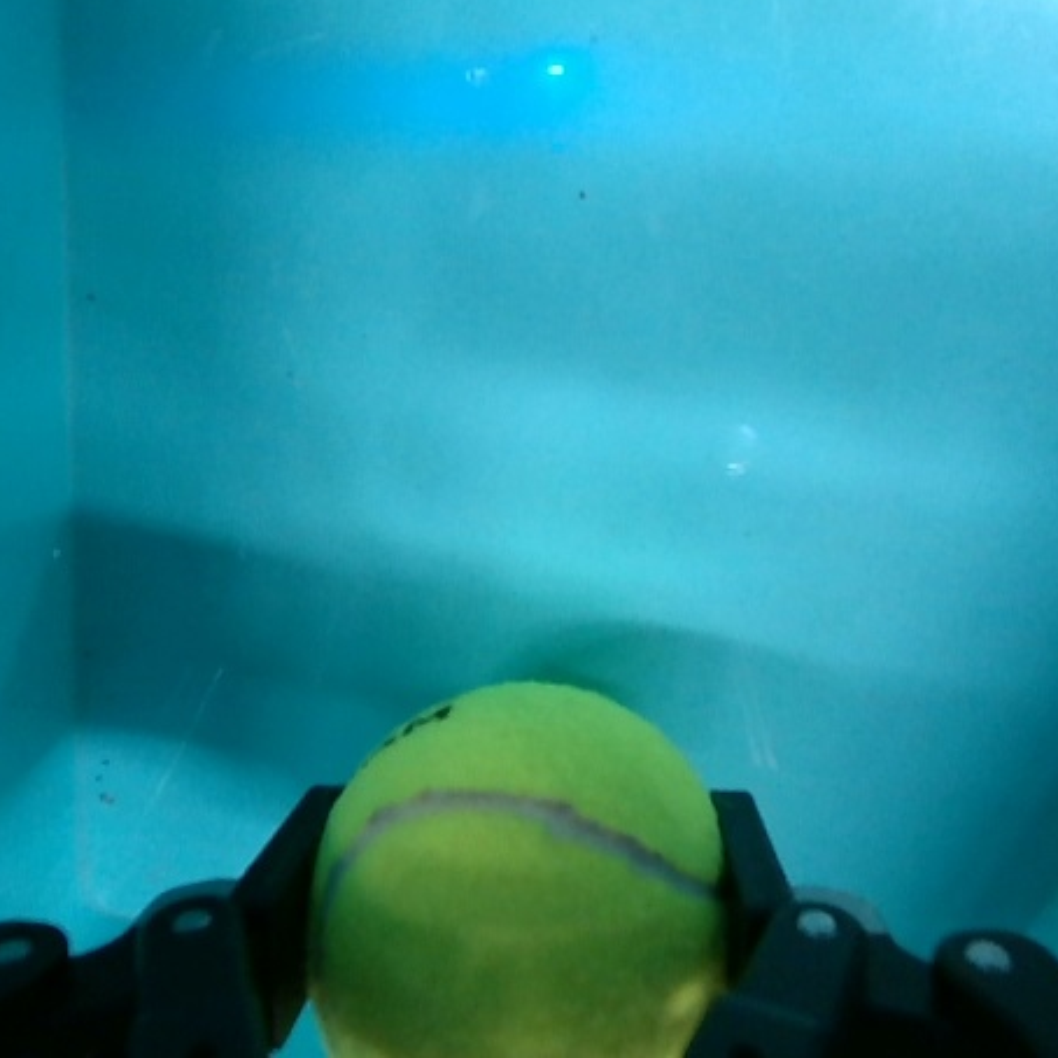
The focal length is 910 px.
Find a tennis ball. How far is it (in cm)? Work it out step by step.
Pixel: (513, 896)
Edges: (315, 870), (718, 870)
Size in pixels = 718 - 315 = 403 px
Real size ≈ 5.7 cm
Depth = focal length * real size / size in pixels = 910 * 5.7 / 403 = 12.9 cm
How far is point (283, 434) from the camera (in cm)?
15.0
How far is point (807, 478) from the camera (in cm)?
15.6
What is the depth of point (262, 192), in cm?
13.1
